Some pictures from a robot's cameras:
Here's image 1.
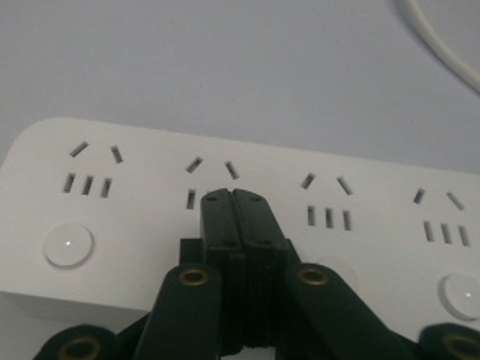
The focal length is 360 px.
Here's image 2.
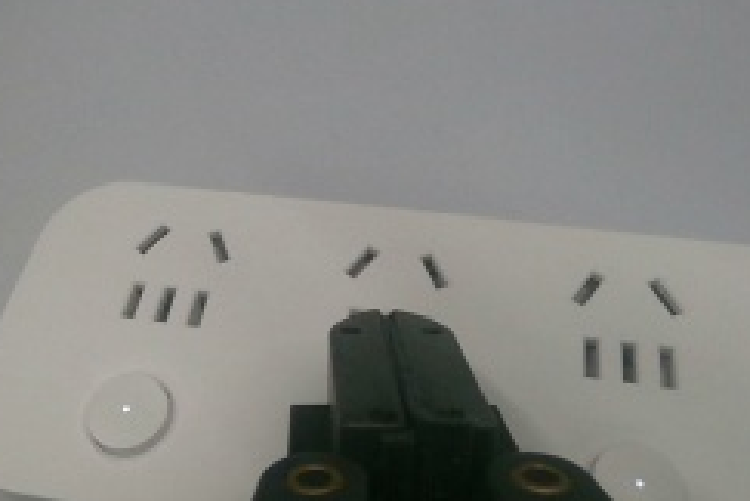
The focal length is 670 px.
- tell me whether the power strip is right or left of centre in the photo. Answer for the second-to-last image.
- Right
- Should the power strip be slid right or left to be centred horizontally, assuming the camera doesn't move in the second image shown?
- Right
